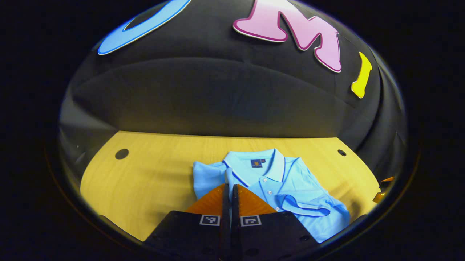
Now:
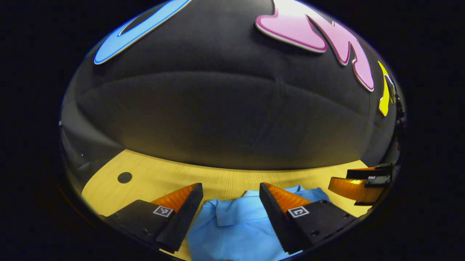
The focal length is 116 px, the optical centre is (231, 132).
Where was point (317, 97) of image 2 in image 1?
[278, 73]
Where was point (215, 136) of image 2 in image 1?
[200, 105]
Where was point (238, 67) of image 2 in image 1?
[218, 53]
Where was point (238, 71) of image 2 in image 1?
[218, 56]
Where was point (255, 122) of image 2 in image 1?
[230, 92]
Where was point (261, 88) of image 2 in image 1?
[233, 67]
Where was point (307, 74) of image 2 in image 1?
[269, 57]
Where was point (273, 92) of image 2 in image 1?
[242, 70]
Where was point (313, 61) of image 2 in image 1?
[274, 48]
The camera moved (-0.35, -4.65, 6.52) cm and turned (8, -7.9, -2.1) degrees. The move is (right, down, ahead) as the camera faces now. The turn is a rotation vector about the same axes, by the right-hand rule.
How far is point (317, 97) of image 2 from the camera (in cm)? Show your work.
Match in image 1: (278, 73)
Lens distortion: too large to triangulate
Depth by eye ≈ 14.0 cm
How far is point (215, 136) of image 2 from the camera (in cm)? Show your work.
Match in image 1: (200, 105)
Lens distortion: too large to triangulate
Depth by eye ≈ 21.0 cm
